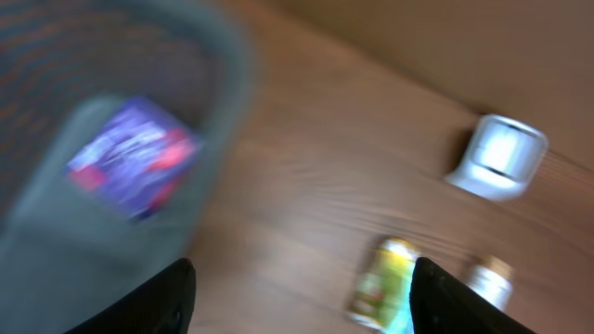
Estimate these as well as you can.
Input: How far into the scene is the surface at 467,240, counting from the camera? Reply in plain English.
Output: Depth: 0.545 meters.
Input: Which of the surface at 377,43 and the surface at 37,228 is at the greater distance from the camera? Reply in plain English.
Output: I'd go with the surface at 377,43.
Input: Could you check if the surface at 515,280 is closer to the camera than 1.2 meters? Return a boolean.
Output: true
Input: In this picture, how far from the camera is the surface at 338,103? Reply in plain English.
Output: Looks like 0.561 meters.
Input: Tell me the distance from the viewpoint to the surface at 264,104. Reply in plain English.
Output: Estimated at 0.537 meters.
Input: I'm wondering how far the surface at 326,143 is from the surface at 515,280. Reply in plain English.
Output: Looks like 0.427 meters.
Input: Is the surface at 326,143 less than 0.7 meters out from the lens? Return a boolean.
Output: true
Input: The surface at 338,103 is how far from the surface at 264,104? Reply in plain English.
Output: About 0.136 meters, straight-line.
